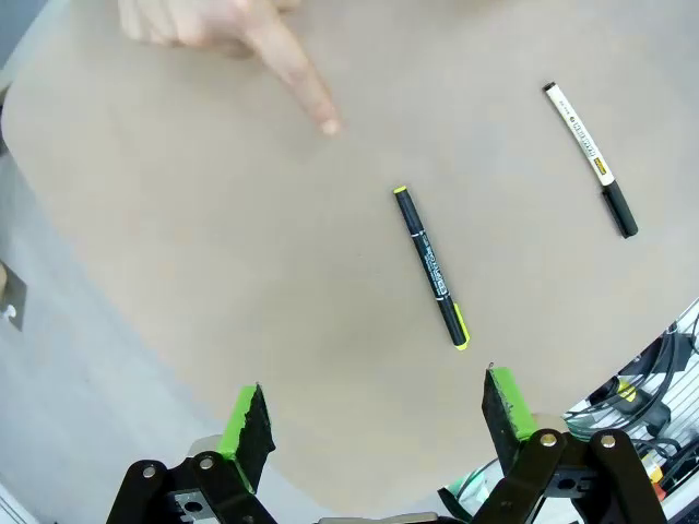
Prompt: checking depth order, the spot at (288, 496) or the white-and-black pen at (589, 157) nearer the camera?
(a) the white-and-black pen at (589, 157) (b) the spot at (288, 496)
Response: a

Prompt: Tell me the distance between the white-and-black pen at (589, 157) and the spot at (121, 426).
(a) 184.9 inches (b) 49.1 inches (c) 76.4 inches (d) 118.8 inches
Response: c

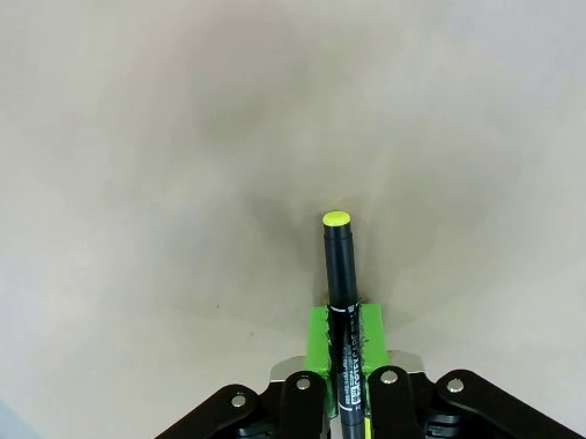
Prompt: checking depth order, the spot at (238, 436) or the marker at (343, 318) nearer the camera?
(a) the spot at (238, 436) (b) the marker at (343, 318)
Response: a

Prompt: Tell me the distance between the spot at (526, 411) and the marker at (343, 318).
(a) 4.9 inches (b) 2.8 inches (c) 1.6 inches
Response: b

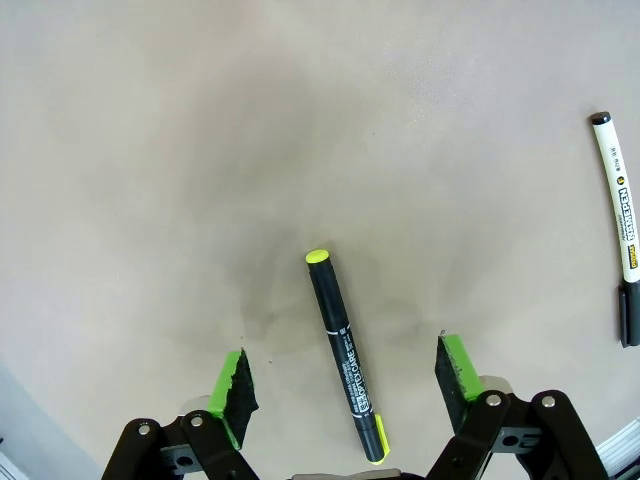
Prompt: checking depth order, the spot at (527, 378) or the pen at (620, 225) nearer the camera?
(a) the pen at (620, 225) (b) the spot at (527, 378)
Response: a

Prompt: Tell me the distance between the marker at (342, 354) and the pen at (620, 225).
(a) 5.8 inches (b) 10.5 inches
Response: a

